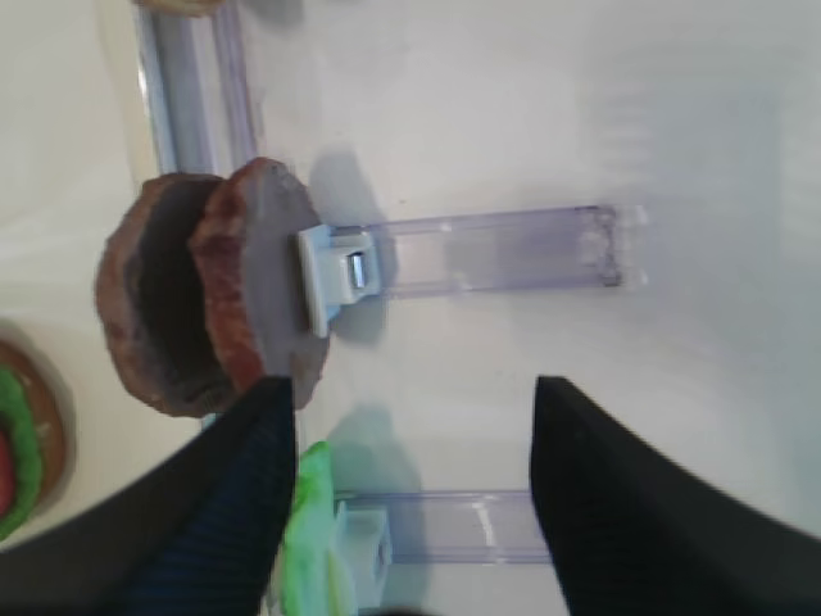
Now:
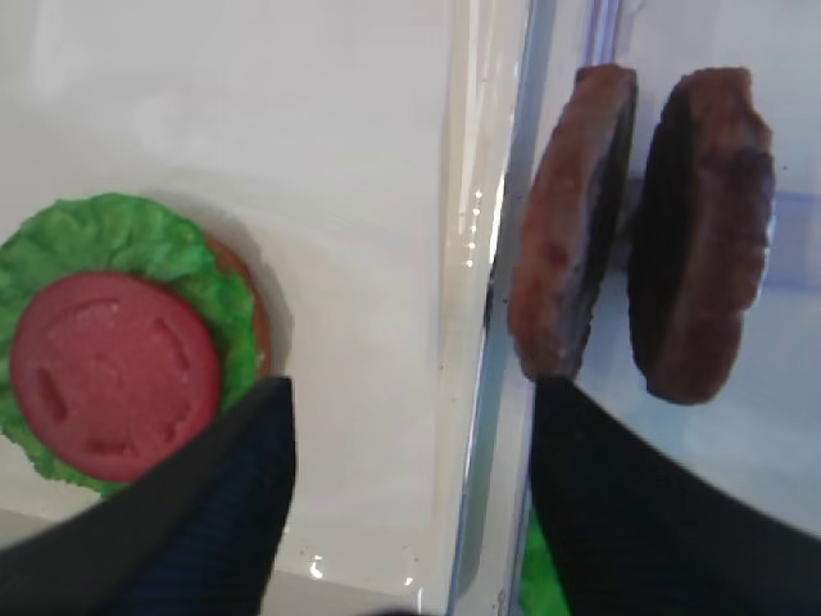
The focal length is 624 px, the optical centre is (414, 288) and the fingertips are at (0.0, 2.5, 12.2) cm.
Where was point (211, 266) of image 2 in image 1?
out of view
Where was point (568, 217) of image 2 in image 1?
[114, 303]
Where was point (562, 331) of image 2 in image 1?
[148, 381]
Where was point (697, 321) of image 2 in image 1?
[226, 358]
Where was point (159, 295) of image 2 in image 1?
out of view
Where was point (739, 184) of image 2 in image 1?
[210, 261]
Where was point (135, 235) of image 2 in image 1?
out of view
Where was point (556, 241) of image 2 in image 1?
[113, 321]
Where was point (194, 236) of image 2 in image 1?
out of view
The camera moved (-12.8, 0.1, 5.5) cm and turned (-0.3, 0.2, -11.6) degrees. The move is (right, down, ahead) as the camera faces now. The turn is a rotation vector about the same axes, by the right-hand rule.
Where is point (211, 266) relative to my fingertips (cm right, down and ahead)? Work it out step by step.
In image 1: out of view, so can't triangulate
Depth ≈ 23.8 cm
Right of the camera = (x - centre x) × depth / focal length = (211 - 414) × 23.8 / 624 = -7.7 cm
Down from the camera = (y - centre y) × depth / focal length = (266 - 288) × 23.8 / 624 = -0.8 cm
From the fingertips = (right, down, depth) - fingertips = (-7.7, -0.8, 23.8) - (0.0, 2.5, 12.2) = (-7.7, -3.3, 11.6) cm
Between the fingers? no
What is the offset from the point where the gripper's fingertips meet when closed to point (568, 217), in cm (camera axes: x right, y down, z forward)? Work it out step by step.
In image 1: (114, 303)
Lens distortion: small
Without the rotation = (114, 303) rotated by (0.3, -0.2, 11.6) degrees = (115, 239)
Disparity in x = 115 - 568 = -453 px
Pixels from centre = 115 - 414 = -299 px
Depth = (focal length × move right - pixels from centre × move ahead) / disparity = (624 × (-12.8) - (-299) × 5.5) / (-453) = (-7987.2 - (-1644.5)) / (-453) = -6342.7 / (-453) = 14.0 cm
Right of the camera = (x - centre x) × depth / focal length = (568 - 414) × 14.0 / 624 = 3.5 cm
Down from the camera = (y - centre y) × depth / focal length = (217 - 288) × 14.0 / 624 = -1.6 cm
From the fingertips = (right, down, depth) - fingertips = (3.5, -1.6, 14.0) - (0.0, 2.5, 12.2) = (3.5, -4.1, 1.8) cm
Between the fingers? no
